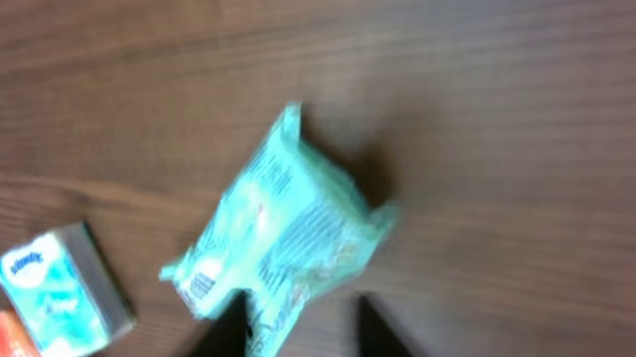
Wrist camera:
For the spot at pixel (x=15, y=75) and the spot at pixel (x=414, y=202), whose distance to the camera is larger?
the spot at pixel (x=15, y=75)
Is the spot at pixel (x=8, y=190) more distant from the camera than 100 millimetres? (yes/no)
yes
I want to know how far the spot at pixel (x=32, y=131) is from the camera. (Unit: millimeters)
roughly 242 millimetres
